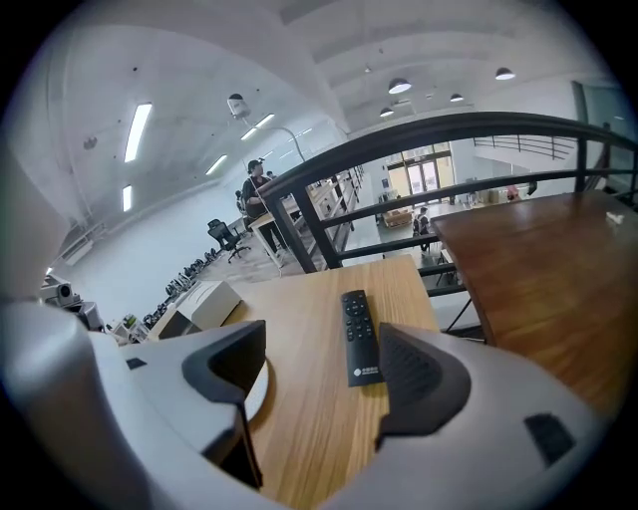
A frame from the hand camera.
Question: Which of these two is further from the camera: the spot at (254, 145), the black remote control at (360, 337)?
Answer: The spot at (254, 145)

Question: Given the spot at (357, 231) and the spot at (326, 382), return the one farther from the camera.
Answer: The spot at (357, 231)

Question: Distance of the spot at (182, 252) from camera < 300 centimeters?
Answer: No

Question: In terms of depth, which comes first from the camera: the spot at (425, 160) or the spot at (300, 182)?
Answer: The spot at (300, 182)

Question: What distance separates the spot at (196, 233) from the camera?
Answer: 461 centimeters

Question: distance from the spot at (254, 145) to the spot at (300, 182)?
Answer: 552 centimeters

